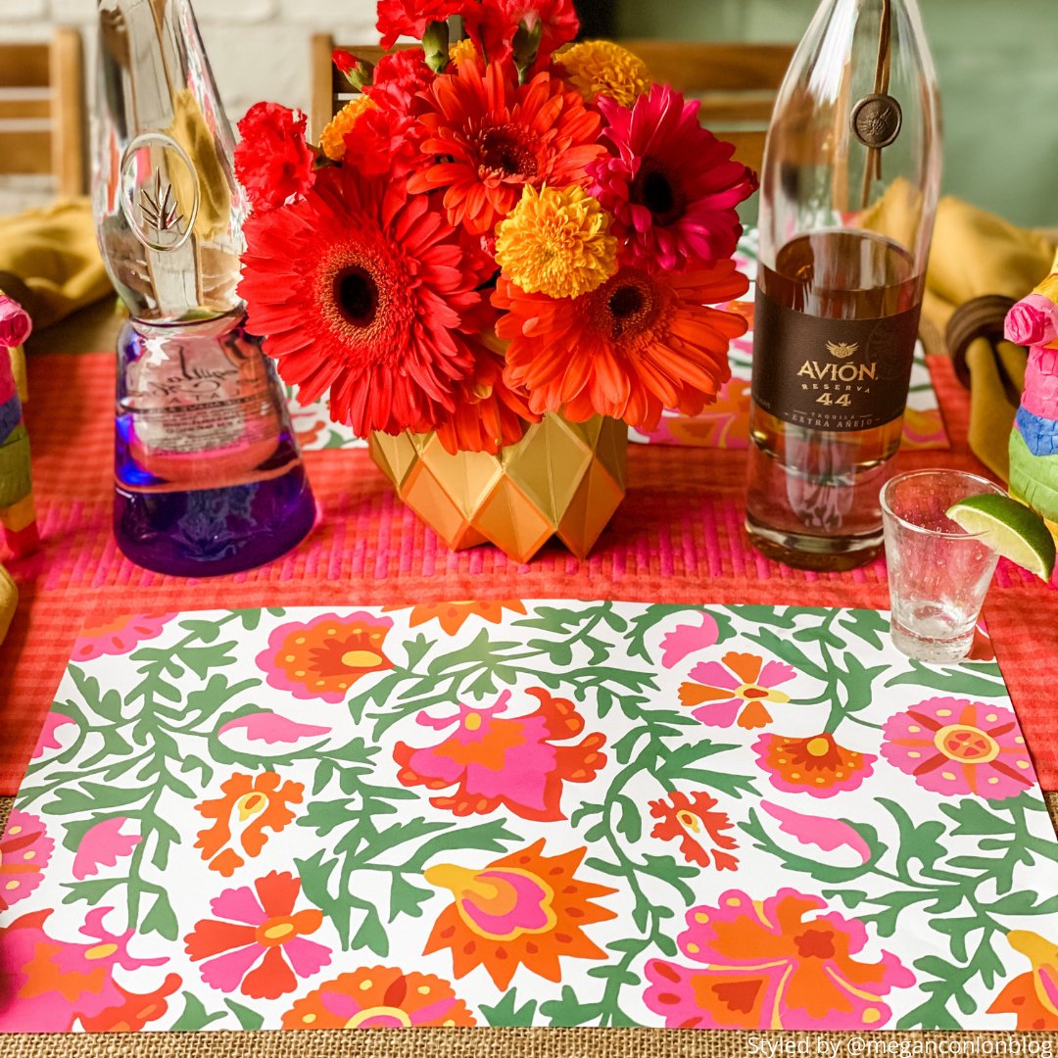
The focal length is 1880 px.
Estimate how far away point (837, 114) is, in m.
0.86
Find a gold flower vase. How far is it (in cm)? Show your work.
Location: (513, 485)
Endpoints: (395, 487), (623, 483)
Apparent size = √((623 - 395)² + (487 - 483)²) = 228 px
True size ≈ 10.4 cm
Depth = focal length × true size / apparent size = 1880 × 10.4 / 228 = 85.8 cm
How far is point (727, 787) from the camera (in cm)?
76.3
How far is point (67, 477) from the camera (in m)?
0.95
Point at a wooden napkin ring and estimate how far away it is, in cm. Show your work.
Location: (976, 328)
Endpoints: (974, 298), (1012, 404)
Apparent size = √((1012 - 974)² + (404 - 298)²) = 113 px
True size ≈ 6.0 cm
Depth = focal length × true size / apparent size = 1880 × 6.0 / 113 = 99.8 cm
